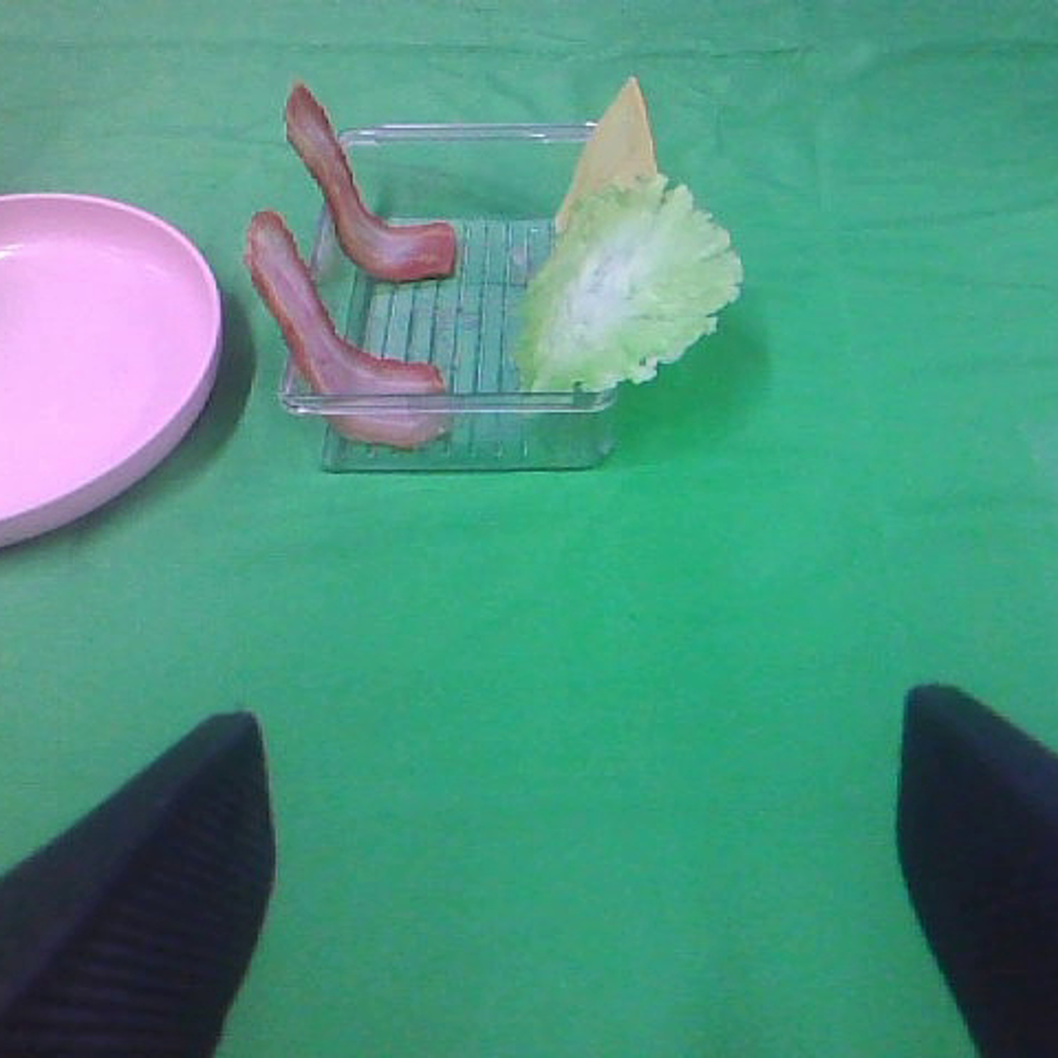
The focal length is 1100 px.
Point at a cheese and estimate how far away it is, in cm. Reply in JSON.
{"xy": [620, 153], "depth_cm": 49.2}
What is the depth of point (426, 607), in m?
0.41
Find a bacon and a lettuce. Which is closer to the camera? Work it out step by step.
Bacon: pixel (408, 252), depth ~ 53.5 cm
Lettuce: pixel (640, 274), depth ~ 45.1 cm
Comparison: 45.1 < 53.5
Answer: lettuce
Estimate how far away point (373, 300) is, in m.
0.53
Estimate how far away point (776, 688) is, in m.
0.39
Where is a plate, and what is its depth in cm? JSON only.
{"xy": [42, 329], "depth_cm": 50.7}
